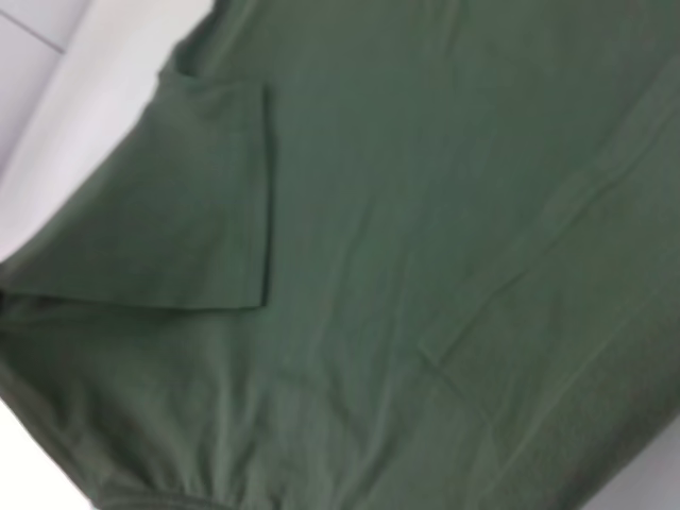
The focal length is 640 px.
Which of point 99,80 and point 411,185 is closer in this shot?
point 411,185

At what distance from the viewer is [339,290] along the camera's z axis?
1.221 feet

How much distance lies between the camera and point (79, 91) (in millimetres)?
736

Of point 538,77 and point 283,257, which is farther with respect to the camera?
point 283,257

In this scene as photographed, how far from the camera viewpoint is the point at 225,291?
17.33 inches

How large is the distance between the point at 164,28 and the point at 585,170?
1.639 feet

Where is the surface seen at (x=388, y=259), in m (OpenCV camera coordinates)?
(0.024, 0.002, 0.358)

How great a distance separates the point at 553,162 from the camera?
319 millimetres

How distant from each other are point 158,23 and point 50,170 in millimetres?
199

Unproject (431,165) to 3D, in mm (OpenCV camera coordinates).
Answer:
(49, -52, 365)

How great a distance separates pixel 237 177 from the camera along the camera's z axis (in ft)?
1.560

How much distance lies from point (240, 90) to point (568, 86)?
273 millimetres

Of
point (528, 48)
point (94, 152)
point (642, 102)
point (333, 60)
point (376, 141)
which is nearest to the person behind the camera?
point (642, 102)

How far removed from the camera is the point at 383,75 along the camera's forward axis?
416 mm

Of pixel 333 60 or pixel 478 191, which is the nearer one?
pixel 478 191

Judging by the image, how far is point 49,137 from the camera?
2.437ft

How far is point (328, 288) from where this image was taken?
14.89 inches

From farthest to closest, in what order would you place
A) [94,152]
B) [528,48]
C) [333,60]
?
[94,152] > [333,60] > [528,48]

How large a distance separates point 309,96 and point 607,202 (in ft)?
0.775

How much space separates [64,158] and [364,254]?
463mm

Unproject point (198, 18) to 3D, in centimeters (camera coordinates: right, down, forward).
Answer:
(-14.1, -22.7, 61.9)

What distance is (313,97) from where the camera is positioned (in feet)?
1.494

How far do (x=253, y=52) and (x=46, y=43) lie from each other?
43.3cm
